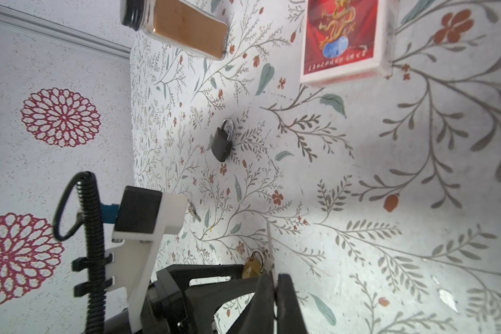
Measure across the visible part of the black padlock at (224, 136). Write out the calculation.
True size: about 5.0 cm
Edge pixels: (217, 159), (230, 119)
Size in the image = sqrt((230 - 217)^2 + (159 - 119)^2) = 42 px
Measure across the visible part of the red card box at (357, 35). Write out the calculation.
True size: about 6.1 cm
Edge pixels: (304, 31), (394, 38)
Size in the image = sqrt((394 - 304)^2 + (38 - 31)^2) = 90 px
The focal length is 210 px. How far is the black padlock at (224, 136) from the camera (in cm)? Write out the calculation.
Distance from the camera = focal length * true size / size in the image = 210 * 5.0 / 42 = 25.0 cm
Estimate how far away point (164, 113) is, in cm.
45.1
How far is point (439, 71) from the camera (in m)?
0.113
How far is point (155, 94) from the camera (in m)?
0.502
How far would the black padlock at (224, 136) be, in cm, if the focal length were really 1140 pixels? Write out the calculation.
Distance from the camera = focal length * true size / size in the image = 1140 * 5.0 / 42 = 135.7 cm
